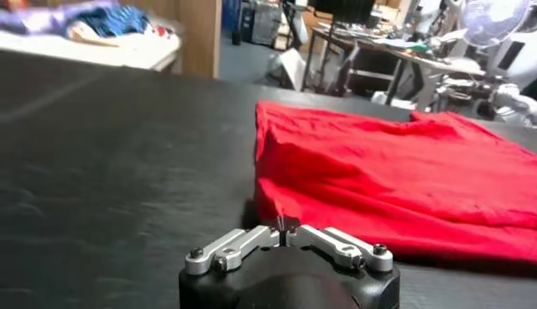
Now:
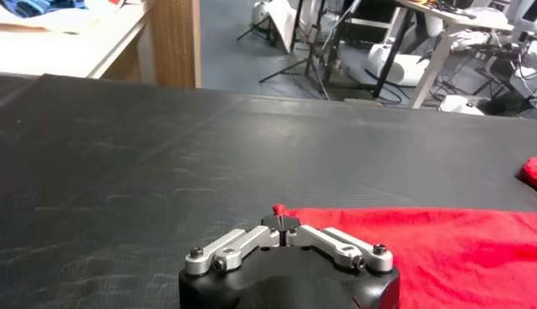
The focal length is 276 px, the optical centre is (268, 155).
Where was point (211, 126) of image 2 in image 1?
[218, 93]
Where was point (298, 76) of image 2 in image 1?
hidden
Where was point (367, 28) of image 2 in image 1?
[372, 79]
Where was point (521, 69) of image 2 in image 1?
[497, 108]
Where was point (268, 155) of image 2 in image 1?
[250, 107]
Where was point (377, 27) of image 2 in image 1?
[382, 78]
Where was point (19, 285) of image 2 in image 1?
[121, 126]
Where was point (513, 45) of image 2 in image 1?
[485, 87]
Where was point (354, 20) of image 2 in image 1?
[360, 72]
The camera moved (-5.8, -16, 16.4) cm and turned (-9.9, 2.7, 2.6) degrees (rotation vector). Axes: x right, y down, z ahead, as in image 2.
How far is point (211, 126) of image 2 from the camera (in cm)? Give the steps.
In image 1: (218, 93)
Lens distortion: small
Without the rotation = (218, 93) rotated by (9.9, -2.7, -2.6) degrees = (197, 42)
Shift in y = 42 - 126 = -84 px
Pixels from centre = 42 - 155 = -113 px
Depth = (focal length × move down - pixels from centre × move ahead) / shift = (276 × (-16) - (-113) × 16.4) / (-84) = (-4416 - (-1853.2)) / (-84) = -2562.8 / (-84) = 30.5 cm
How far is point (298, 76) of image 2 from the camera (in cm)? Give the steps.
In image 1: hidden, so can't triangulate
Estimated depth ≈ 242.7 cm
